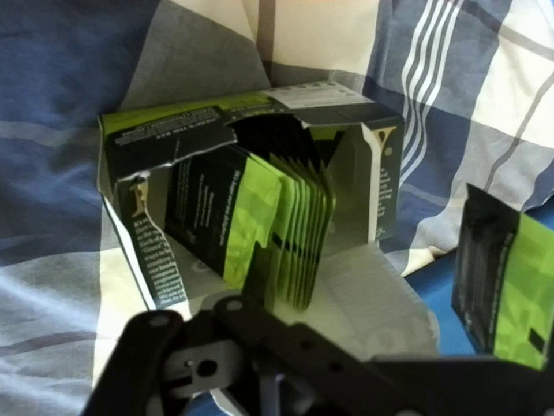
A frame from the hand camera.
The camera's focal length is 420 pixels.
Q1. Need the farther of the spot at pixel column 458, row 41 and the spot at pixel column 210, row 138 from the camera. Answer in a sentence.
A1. I think the spot at pixel column 458, row 41.

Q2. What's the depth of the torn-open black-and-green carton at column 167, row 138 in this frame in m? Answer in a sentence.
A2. Its depth is about 0.178 m.

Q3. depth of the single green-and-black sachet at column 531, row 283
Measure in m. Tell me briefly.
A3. Close to 0.131 m.

